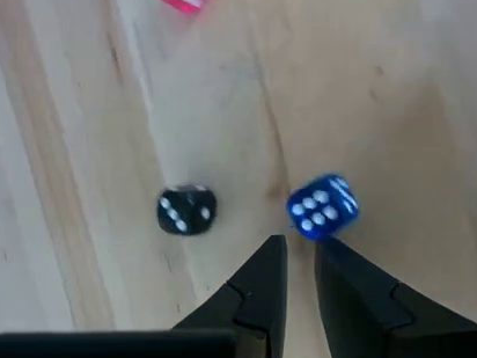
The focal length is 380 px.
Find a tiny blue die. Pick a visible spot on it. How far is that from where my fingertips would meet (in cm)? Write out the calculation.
Where the fingertips would meet: at (308, 255), depth ≈ 10.9 cm
Tiny blue die: at (321, 205), depth ≈ 9.9 cm
Forward = object depth - fingertip depth = 9.9 - 10.9 = -1.0 cm
Right of the fingertips ≈ 0.2 cm
Down from the fingertips ≈ -1.5 cm
Straight-line distance = √(forward² + right² + down²) = √((-1.0)² + 0.2² + (-1.5)²) = 1.8 cm
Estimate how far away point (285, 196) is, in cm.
11.3
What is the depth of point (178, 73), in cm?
12.2
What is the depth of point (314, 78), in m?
0.104
